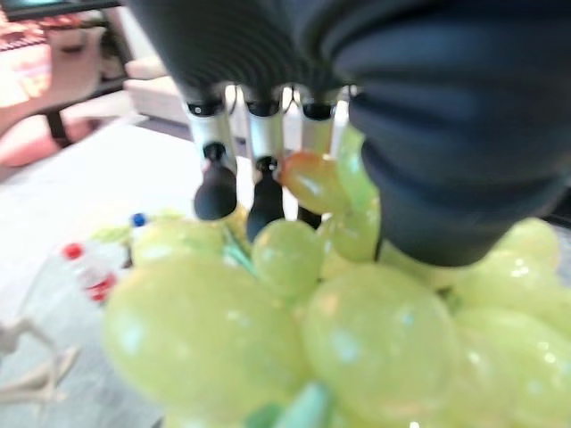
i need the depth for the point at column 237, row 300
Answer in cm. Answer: 6.6 cm.
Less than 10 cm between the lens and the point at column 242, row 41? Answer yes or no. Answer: Yes.
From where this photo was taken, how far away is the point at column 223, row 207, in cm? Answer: 11.4 cm.
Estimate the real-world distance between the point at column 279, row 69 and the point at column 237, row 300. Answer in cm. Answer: 5.9 cm.
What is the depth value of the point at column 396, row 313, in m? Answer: 0.053 m.
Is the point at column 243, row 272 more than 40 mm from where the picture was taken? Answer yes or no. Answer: Yes.
